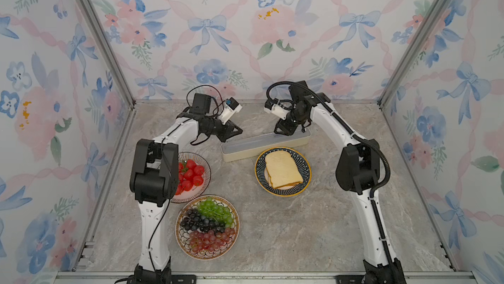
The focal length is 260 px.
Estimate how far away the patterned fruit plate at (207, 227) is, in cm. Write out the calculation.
Edges: (174, 227), (240, 227)
Real size ≈ 20.9 cm
Size in the image = 240 − 174 = 66 px
Depth = focal length × real size / size in the image = 260 × 20.9 / 66 = 82.3 cm
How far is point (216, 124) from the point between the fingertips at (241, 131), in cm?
13.0
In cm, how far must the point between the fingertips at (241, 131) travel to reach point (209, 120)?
15.4
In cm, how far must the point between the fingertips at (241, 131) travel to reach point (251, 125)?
16.3
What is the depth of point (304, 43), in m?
1.050
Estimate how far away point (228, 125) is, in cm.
89.2
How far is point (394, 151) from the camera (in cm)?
107.2
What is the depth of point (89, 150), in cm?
94.2
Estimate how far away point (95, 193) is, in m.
0.993
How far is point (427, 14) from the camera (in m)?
0.938
